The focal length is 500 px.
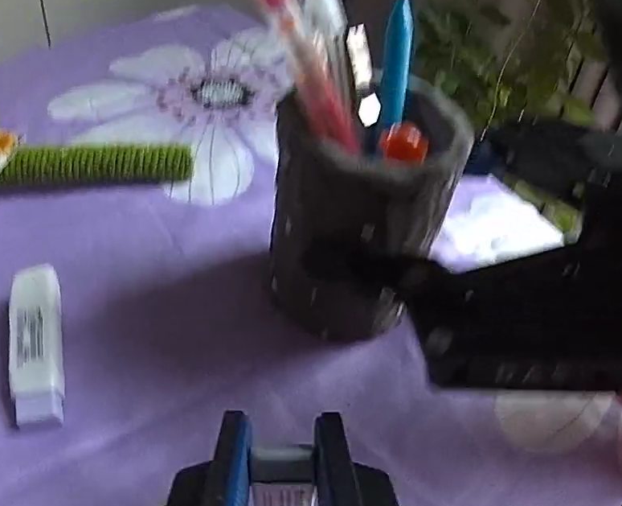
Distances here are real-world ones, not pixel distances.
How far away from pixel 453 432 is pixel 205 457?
10.4cm

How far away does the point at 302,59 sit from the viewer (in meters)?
0.143

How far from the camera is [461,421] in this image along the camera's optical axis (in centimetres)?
19.9

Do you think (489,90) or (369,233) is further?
(489,90)

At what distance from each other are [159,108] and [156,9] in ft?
1.463

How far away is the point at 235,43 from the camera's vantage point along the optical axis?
1.416ft

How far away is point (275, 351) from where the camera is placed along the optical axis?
214mm

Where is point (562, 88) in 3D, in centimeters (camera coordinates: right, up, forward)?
(35.1, 23.7, 60.3)

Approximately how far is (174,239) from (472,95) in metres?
0.457

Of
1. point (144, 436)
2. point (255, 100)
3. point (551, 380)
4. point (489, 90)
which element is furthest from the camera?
point (489, 90)

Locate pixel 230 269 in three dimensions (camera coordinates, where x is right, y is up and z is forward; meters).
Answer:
(-0.040, -0.008, 0.244)

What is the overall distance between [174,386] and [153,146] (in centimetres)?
14.7

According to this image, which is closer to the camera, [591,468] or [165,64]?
[591,468]

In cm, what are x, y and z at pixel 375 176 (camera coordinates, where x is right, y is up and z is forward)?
(2.0, 2.4, 15.3)

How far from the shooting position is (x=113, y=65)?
39.2cm

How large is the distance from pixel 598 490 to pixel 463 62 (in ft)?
1.623

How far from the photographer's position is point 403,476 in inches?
7.07

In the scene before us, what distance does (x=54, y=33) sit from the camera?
59.0cm

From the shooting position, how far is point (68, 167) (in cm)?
26.5

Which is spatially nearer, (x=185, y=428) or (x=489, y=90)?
(x=185, y=428)

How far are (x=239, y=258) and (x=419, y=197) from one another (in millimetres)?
117

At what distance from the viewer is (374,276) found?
16.1 cm

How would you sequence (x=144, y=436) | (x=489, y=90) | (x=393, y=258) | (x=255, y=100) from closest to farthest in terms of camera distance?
(x=393, y=258) → (x=144, y=436) → (x=255, y=100) → (x=489, y=90)
